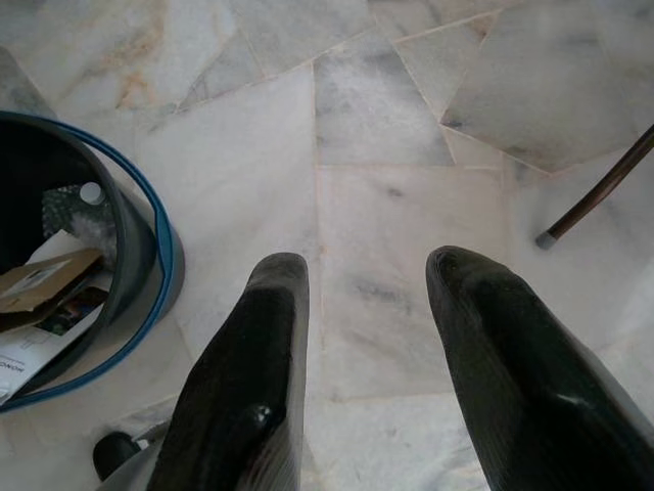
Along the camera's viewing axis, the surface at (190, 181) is 27 inches out.
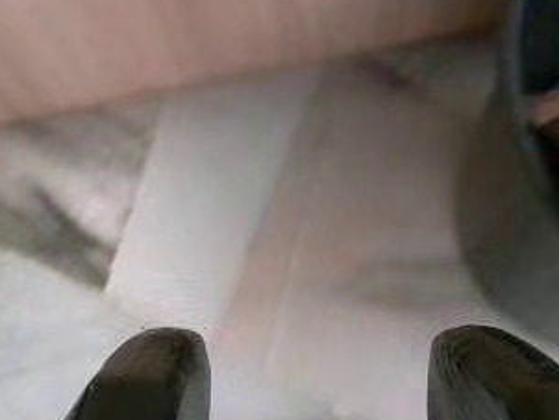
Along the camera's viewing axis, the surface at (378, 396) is 24 inches out.
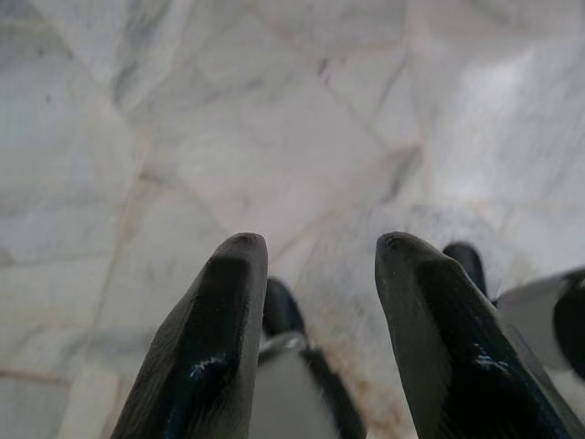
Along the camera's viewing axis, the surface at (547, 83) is 27 inches out.
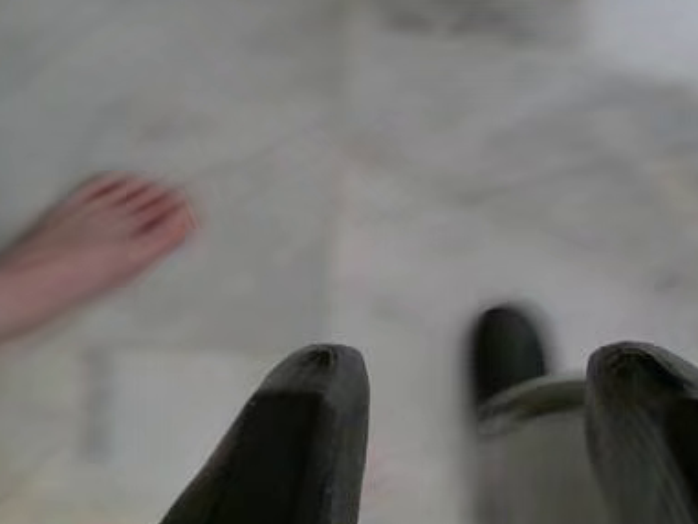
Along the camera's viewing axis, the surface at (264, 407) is 3 inches out.
